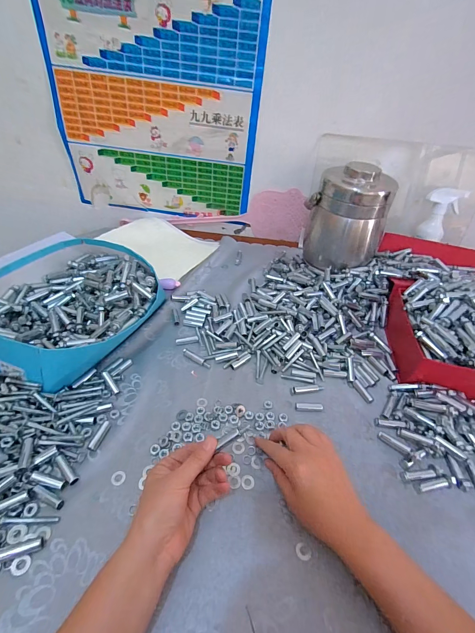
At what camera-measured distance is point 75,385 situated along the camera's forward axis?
449 mm

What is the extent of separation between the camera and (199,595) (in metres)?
0.29

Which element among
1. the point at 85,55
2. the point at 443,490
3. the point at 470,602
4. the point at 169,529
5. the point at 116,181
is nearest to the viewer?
the point at 169,529

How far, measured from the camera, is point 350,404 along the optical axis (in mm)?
465

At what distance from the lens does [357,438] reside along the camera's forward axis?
427 millimetres

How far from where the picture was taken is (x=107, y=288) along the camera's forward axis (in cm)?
52.5

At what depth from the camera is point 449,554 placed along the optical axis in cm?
33.3

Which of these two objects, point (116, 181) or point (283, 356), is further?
point (116, 181)

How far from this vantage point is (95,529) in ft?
1.09

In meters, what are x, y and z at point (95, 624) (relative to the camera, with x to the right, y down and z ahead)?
(-0.108, 0.233, 0.229)

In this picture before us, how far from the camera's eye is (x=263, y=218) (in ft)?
2.74

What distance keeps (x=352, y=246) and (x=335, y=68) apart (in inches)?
14.17

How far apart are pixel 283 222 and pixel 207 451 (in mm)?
665

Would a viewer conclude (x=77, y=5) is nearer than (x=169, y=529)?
No

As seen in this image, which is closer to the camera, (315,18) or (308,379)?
(308,379)

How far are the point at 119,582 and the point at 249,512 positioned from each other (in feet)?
0.50

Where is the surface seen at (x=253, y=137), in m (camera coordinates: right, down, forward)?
(0.037, -0.414, 0.700)

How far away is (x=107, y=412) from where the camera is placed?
0.43 m

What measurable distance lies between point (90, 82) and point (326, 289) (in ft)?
2.25

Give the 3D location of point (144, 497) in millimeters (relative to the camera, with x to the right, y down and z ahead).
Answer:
(-90, 176, 295)

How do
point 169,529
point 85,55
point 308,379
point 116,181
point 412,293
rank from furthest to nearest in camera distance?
1. point 116,181
2. point 85,55
3. point 412,293
4. point 308,379
5. point 169,529

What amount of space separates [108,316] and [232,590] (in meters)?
0.40

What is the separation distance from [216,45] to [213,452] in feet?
2.42
